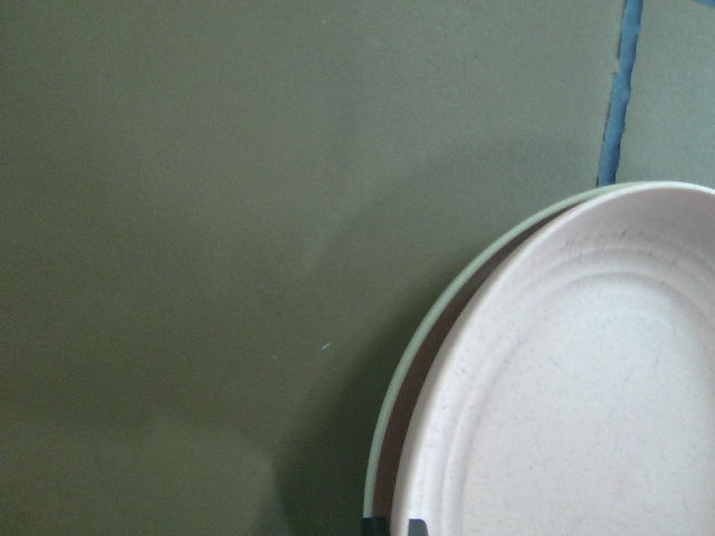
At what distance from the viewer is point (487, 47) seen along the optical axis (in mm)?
205

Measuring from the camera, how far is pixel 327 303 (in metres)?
0.19

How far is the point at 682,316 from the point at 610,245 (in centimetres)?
5.6

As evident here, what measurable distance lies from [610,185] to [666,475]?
12.2 centimetres

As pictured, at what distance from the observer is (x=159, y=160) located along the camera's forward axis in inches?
6.85

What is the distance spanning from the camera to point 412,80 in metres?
0.20

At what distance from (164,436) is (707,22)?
0.29 metres

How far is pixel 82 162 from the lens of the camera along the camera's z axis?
0.17m

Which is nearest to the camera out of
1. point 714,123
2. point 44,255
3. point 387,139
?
point 44,255

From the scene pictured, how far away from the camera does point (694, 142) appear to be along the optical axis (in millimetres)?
234

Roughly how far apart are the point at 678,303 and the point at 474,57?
13.2cm

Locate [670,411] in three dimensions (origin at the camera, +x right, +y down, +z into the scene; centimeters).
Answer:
(13.0, 5.8, 21.5)

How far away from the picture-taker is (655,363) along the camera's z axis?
21.3 centimetres

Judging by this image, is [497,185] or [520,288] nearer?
[520,288]

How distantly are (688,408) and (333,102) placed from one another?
0.19 meters

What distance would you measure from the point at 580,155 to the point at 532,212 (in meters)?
0.03

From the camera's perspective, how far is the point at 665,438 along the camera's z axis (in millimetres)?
213

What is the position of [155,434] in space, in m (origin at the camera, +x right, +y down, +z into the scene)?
(-0.069, 0.056, 0.176)

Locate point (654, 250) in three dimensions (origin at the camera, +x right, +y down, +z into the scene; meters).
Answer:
(0.116, -0.008, 0.204)

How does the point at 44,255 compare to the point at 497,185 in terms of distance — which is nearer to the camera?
the point at 44,255

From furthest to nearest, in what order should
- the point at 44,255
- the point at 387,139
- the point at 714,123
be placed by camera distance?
the point at 714,123, the point at 387,139, the point at 44,255

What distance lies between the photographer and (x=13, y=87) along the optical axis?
16.2 centimetres
